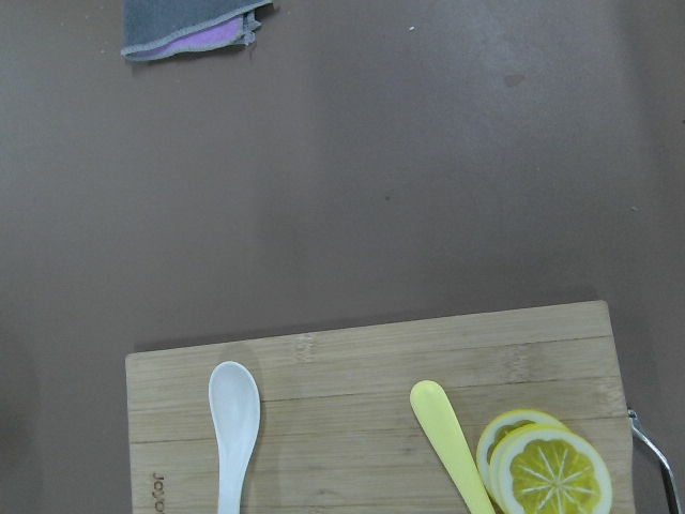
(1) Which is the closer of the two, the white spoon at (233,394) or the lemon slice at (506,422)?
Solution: The lemon slice
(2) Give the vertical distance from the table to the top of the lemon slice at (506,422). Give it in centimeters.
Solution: 2.6 centimetres
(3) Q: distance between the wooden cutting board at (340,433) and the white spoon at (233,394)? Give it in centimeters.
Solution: 7.5 centimetres
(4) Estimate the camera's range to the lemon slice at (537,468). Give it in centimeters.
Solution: 27.1 centimetres
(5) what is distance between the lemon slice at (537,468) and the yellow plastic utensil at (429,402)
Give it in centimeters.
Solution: 6.7 centimetres
